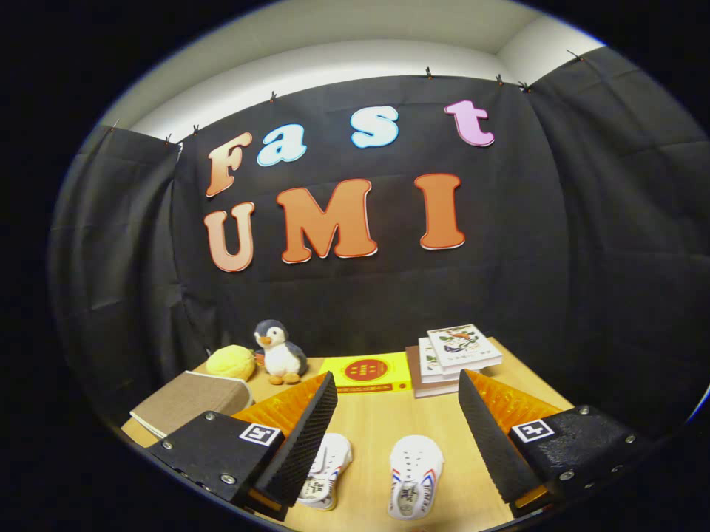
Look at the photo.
Question: Next, the distance between pixel (402,148) and pixel (268,198). (Unit: cm) Leave out the unit.
Answer: 55.4

Question: Next, the distance between pixel (322,263) and pixel (349,291). (Unit: cm) Leave out the unit.
Answer: 15.1

Question: Next, the distance between pixel (557,245) and pixel (345,244). (Unit: cm) Leave out the unit.
Answer: 81.6

